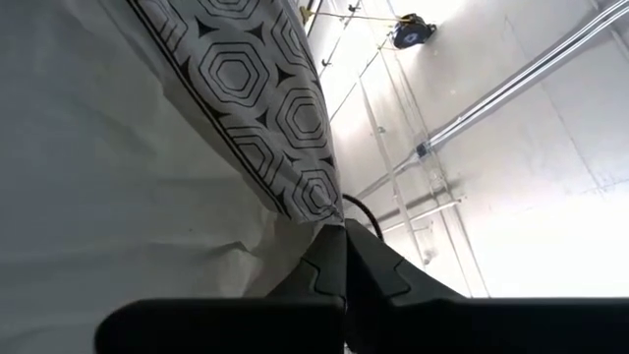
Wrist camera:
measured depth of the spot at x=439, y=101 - 9 ft
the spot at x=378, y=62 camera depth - 12 ft
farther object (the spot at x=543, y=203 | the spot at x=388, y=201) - the spot at x=388, y=201
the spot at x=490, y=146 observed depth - 8 ft
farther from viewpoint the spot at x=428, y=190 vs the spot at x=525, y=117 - the spot at x=428, y=190
